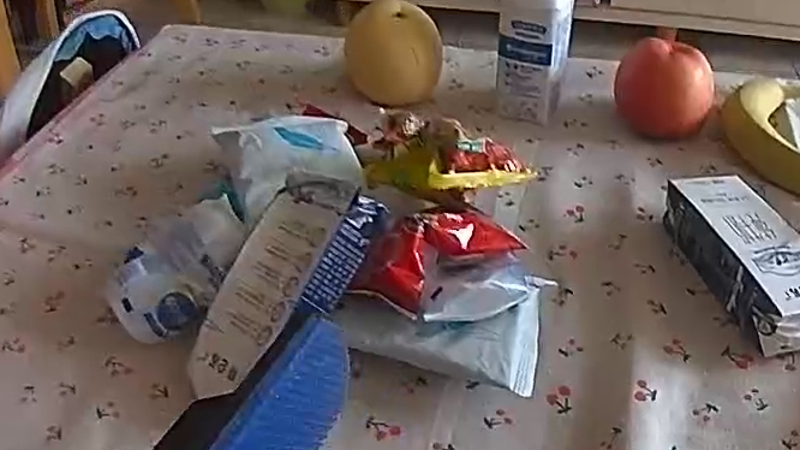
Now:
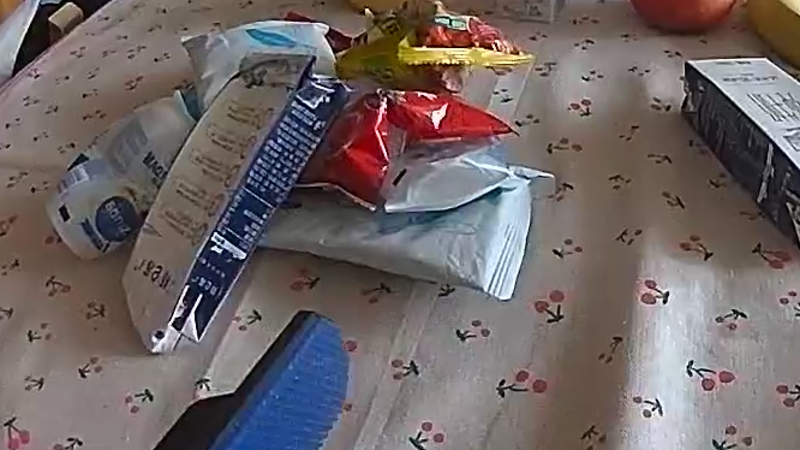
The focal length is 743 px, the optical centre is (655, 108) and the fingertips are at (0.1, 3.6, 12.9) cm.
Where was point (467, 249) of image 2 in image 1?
[494, 354]
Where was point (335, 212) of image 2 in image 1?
[379, 316]
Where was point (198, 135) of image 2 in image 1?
[253, 244]
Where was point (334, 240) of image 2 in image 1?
[379, 341]
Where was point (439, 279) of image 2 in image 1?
[469, 377]
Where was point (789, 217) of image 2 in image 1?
[754, 327]
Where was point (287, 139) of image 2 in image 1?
[337, 255]
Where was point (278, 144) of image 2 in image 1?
[330, 260]
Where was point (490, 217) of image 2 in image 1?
[511, 326]
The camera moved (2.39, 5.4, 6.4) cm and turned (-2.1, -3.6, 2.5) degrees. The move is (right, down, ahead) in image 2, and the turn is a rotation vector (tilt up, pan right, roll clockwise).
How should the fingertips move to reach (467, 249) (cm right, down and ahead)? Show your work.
Match in image 1: (494, 354)
Lens distortion: large, but it has little effect on this depth
Without the rotation = (494, 354) rotated by (2.1, 3.6, -2.5) degrees = (554, 327)
Shift in x = 554 − 467 = 87 px
Pixels from centre = 554 − 655 = -101 px
Depth = (focal length × move right − pixels from centre × move ahead) ÷ shift = (743 × 2.39 − (-101) × 6.4) ÷ 87 = (1775.77 − (-646.4)) ÷ 87 = 2422.17 ÷ 87 = 27.8 cm
Right of the camera ≈ -7.3 cm
Down from the camera ≈ 5.5 cm
Offset = (right, down, depth) − fingertips = (-7.3, 5.5, 27.8) − (0.1, 3.6, 12.9) = (-7.4, 1.9, 14.9) cm
If I closed now, would that point be between the fingertips? no
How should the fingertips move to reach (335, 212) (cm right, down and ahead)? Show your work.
Match in image 1: (379, 316)
Lens distortion: large, but it has little effect on this depth
Without the rotation = (379, 316) rotated by (2.1, 3.6, -2.5) degrees = (442, 293)
Shift in x = 442 − 335 = 107 px
Pixels from centre = 442 − 655 = -213 px
Depth = (focal length × move right − pixels from centre × move ahead) ÷ shift = (743 × 2.39 − (-213) × 6.4) ÷ 107 = (1775.77 − (-1363.2)) ÷ 107 = 3138.97 ÷ 107 = 29.3 cm
Right of the camera ≈ -13.6 cm
Down from the camera ≈ 4.4 cm
Offset = (right, down, depth) − fingertips = (-13.6, 4.4, 29.3) − (0.1, 3.6, 12.9) = (-13.7, 0.8, 16.4) cm
If I closed now, would that point be between the fingertips? no
